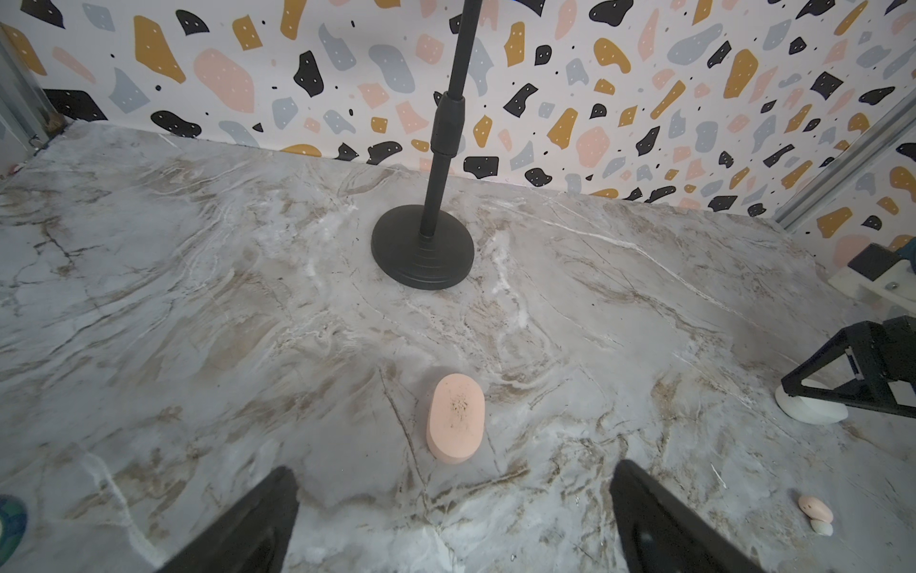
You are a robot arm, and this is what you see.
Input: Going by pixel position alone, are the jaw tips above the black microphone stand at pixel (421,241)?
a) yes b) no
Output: b
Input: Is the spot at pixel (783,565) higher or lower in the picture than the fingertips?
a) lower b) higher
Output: a
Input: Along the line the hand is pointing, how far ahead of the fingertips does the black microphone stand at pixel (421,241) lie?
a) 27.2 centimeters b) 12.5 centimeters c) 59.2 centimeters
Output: a
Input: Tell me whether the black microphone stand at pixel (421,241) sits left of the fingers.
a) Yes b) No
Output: a
